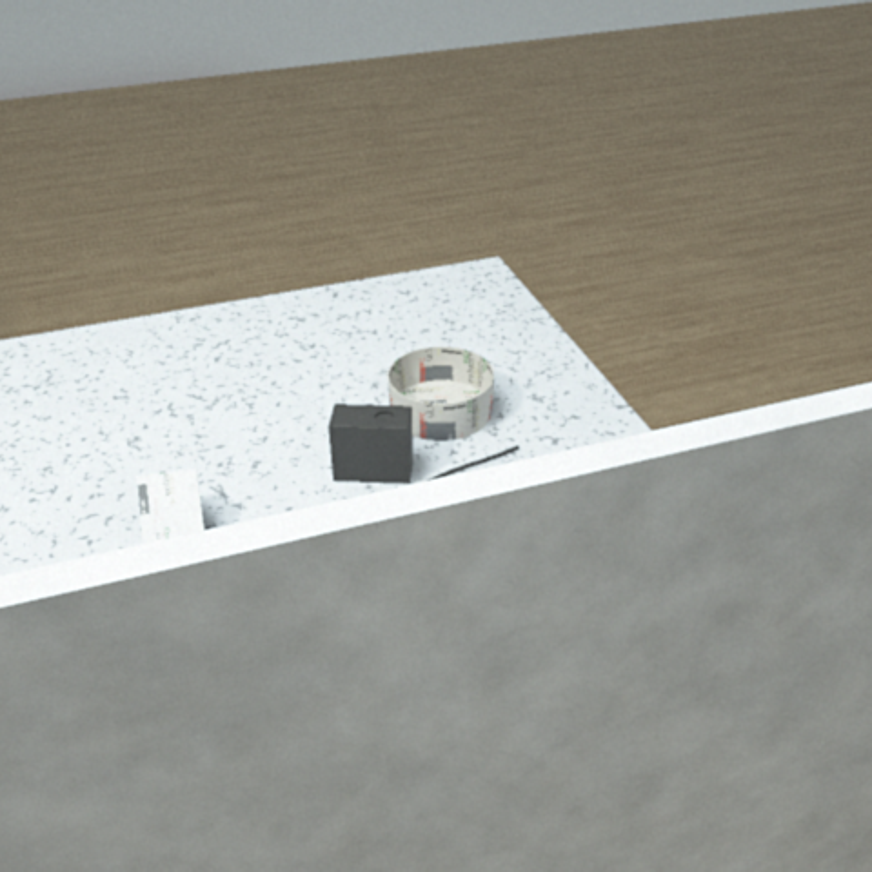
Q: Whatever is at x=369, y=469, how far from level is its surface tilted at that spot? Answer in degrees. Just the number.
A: 90
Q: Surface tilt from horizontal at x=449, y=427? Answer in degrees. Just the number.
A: 86
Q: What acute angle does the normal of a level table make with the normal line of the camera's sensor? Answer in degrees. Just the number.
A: 54
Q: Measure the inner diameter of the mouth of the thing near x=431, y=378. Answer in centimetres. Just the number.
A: 12.3
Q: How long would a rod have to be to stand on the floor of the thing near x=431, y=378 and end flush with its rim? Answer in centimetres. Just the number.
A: 4.8
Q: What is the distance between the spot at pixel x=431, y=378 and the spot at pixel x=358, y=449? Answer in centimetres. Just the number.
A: 21.1
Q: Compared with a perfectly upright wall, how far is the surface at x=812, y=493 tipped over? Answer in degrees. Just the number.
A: 0
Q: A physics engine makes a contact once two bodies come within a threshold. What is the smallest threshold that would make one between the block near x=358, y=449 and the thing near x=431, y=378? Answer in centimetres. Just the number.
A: 3.9
